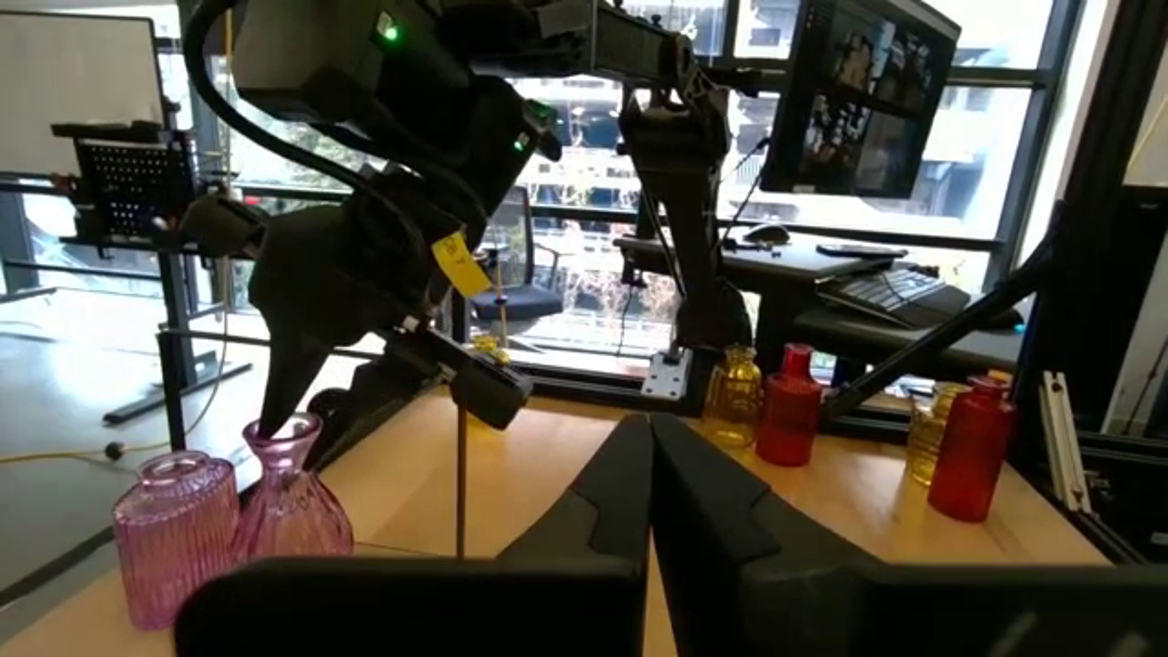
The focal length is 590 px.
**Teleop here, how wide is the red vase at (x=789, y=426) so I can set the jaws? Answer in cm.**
That'd be about 5.7 cm.

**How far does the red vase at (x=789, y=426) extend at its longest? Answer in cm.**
Around 13.1 cm, longest side.

